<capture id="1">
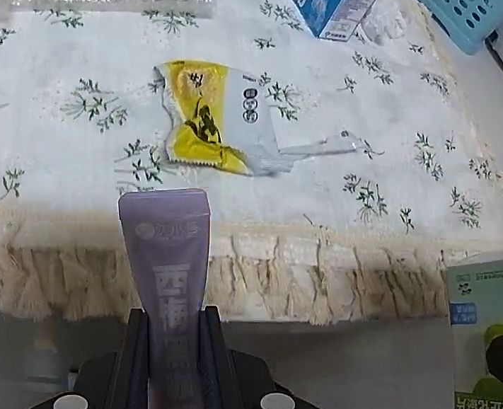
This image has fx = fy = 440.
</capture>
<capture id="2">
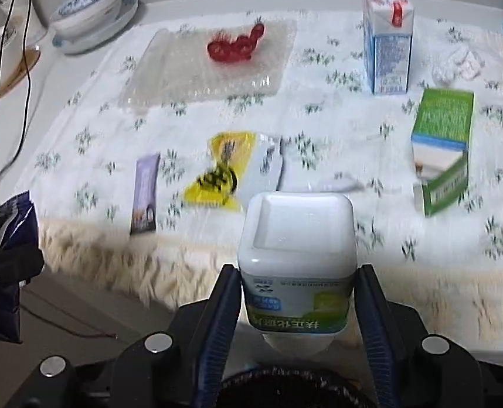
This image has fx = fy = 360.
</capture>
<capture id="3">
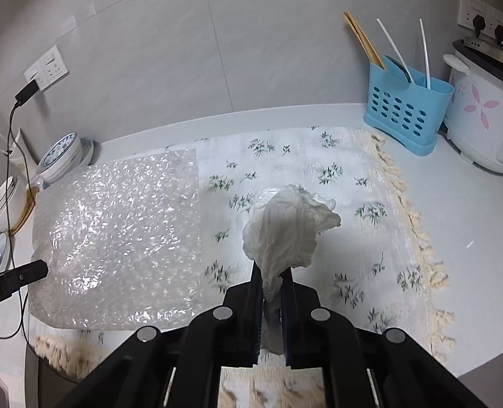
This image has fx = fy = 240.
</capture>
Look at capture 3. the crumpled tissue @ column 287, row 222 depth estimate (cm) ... 10.2
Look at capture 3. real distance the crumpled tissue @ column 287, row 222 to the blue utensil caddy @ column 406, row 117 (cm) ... 38.0
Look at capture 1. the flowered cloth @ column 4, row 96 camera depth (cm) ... 23.7
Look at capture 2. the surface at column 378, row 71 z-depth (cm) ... 34.1
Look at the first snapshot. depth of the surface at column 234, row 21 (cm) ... 35.4
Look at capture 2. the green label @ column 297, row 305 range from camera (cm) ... 12.0
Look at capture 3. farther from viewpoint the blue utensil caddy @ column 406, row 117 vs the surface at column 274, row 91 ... surface at column 274, row 91
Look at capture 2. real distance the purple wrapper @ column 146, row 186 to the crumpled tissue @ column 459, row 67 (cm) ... 37.3
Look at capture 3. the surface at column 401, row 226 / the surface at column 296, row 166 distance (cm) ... 18.4
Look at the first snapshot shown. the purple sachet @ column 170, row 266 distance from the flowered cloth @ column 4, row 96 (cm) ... 19.4
